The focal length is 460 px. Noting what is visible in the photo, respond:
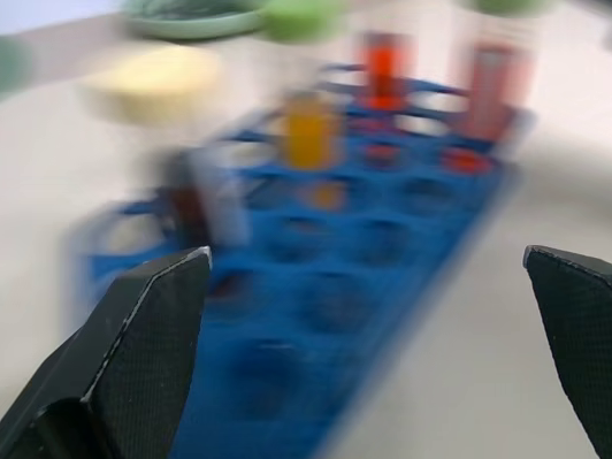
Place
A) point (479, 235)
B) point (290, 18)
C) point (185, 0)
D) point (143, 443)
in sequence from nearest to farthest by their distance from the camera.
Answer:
point (143, 443)
point (290, 18)
point (479, 235)
point (185, 0)

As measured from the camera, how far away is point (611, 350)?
70mm

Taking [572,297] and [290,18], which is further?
[290,18]

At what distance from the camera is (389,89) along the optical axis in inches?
10.07

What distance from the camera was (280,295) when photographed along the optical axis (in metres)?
0.166

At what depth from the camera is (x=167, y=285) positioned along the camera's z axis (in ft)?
0.261

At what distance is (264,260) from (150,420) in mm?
110

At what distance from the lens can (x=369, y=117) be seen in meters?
0.257

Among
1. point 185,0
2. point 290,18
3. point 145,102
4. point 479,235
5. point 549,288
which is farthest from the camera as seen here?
point 185,0

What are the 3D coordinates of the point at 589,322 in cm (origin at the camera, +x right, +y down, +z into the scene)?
(4.9, 1.6, 7.6)

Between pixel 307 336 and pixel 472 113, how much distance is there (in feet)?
0.475

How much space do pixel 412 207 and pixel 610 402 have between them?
13.4 centimetres

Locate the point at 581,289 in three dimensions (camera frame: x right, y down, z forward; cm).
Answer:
(4.9, 1.1, 7.9)

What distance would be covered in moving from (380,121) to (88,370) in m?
0.222

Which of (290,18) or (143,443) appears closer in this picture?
(143,443)

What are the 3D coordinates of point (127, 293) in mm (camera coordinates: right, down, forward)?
(-28, 10, 72)

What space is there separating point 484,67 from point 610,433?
177 mm

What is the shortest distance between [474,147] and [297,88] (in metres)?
0.097

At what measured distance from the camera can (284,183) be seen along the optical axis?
0.218 meters

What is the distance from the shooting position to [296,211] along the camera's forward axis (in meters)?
0.199

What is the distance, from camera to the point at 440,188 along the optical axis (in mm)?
208

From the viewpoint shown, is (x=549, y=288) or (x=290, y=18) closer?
(x=549, y=288)

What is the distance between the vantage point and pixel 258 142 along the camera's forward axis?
244mm
